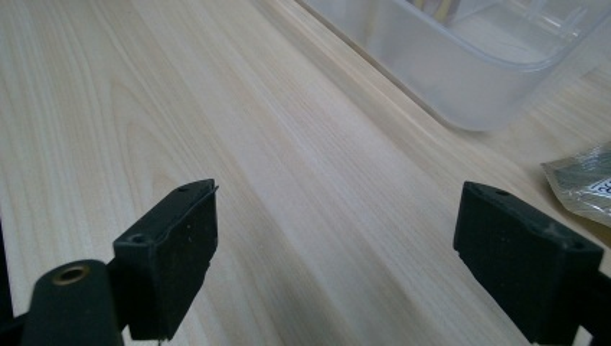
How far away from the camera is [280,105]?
0.602 feet

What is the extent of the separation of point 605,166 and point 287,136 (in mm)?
154

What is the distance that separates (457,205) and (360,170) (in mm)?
48

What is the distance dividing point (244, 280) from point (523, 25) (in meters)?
0.251

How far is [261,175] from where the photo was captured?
15.7cm

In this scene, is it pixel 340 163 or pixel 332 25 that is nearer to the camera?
pixel 340 163

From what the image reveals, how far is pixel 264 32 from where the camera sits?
0.729 feet

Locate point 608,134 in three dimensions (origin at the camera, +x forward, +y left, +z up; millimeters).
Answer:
(169, -165, 21)

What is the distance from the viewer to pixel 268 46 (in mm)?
214

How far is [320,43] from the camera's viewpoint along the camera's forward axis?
21.4 cm

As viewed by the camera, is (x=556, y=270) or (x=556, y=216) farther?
(x=556, y=216)

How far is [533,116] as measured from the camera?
0.177 m

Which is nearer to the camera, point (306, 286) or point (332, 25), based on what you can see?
point (306, 286)

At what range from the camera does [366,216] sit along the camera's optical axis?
5.69 inches

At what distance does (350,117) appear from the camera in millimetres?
178

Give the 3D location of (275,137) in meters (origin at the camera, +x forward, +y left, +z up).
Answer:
(0.171, 0.016, 0.019)

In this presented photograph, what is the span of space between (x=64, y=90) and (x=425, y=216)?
0.224 m
